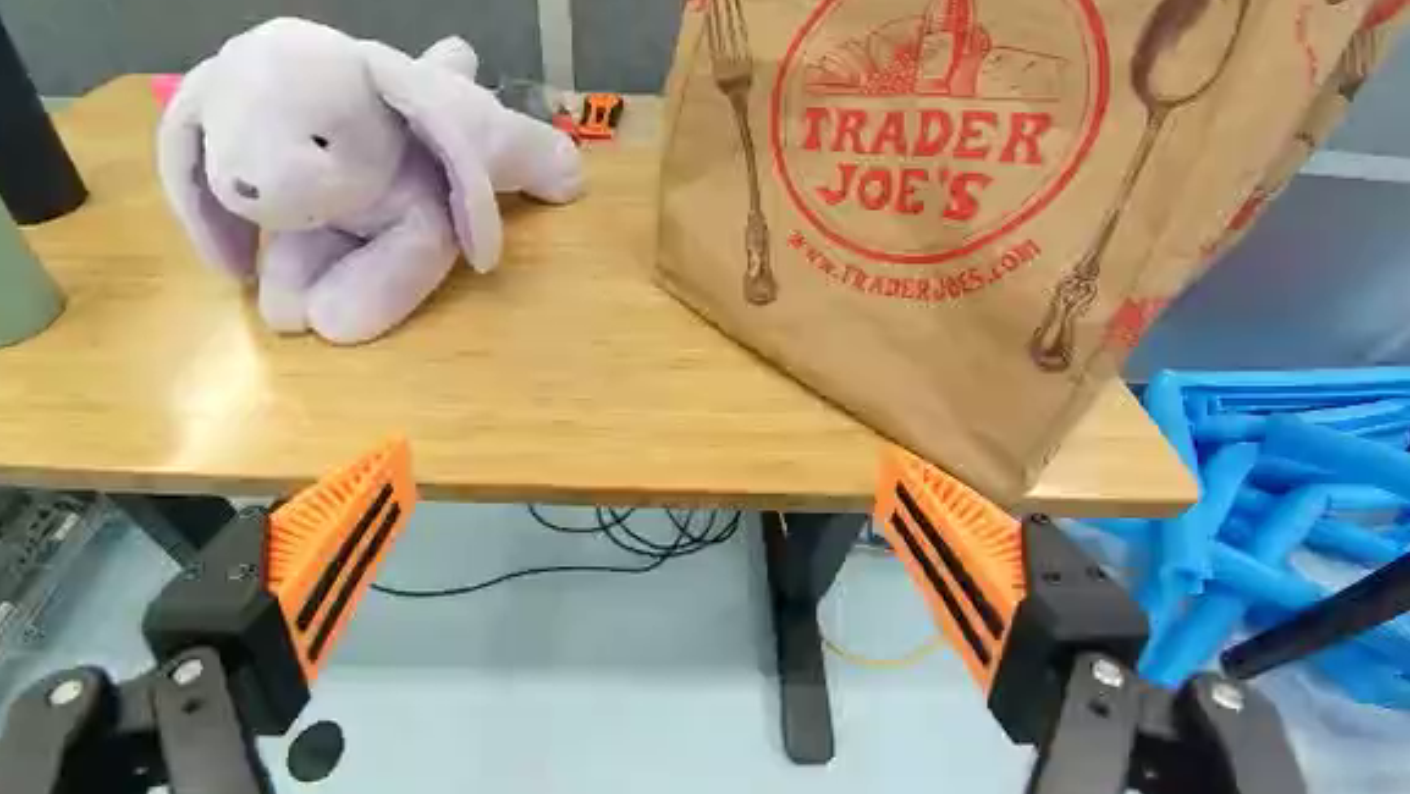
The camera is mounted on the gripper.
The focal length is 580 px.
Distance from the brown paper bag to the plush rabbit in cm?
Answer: 34.6
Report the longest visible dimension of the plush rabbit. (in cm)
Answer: 26.8
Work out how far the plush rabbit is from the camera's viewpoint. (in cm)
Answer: 35.2
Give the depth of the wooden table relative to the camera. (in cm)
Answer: 36.6
